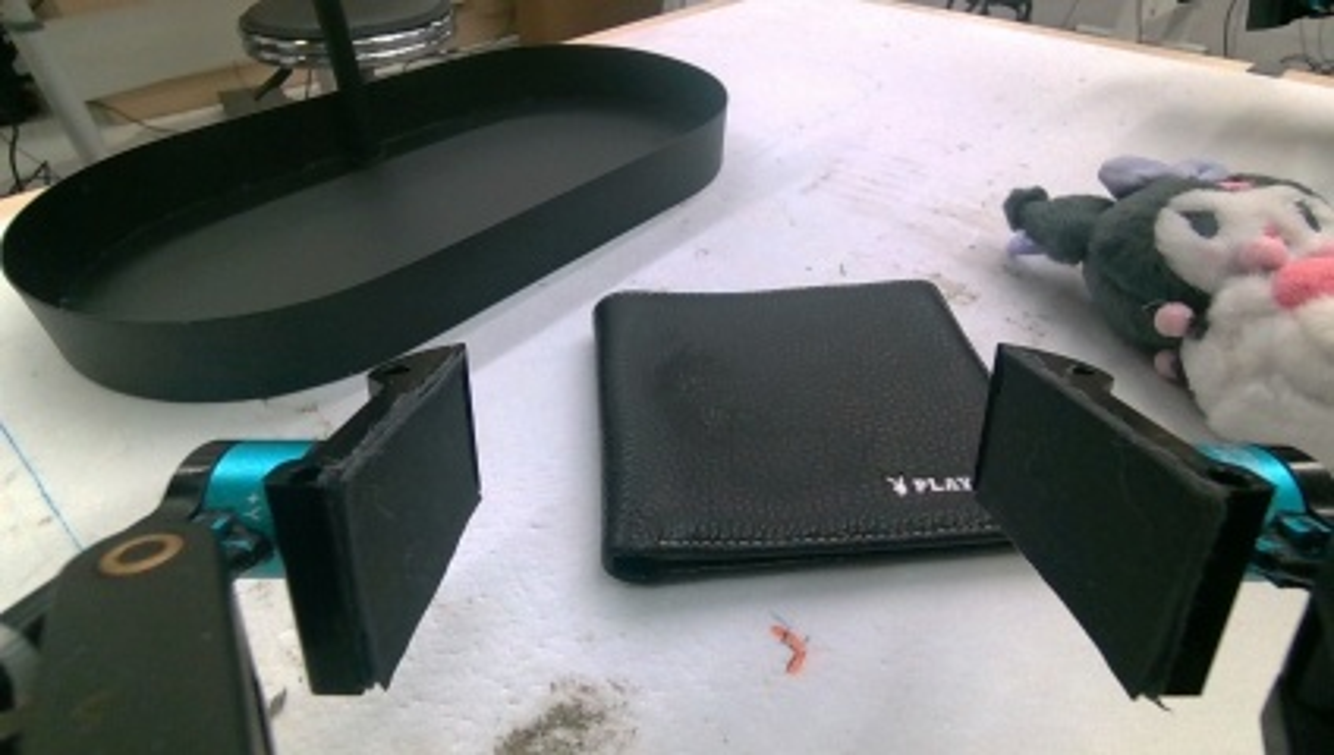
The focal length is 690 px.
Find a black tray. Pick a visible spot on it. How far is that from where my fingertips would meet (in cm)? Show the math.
Where the fingertips would meet: at (725, 423), depth ≈ 11.4 cm
Black tray: at (243, 259), depth ≈ 26.0 cm
Ahead = object depth − fingertip depth = 26.0 − 11.4 = 14.6 cm
Right of the fingertips ≈ -17.2 cm
Down from the fingertips ≈ -5.3 cm
Straight-line distance = √(ahead² + right² + down²) = √(14.6² + (-17.2)² + (-5.3)²) = 23.2 cm
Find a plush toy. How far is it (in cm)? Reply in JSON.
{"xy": [1203, 250], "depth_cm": 19.6}
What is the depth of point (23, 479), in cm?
17.9
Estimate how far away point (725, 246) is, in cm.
27.8
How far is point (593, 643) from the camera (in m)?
0.148
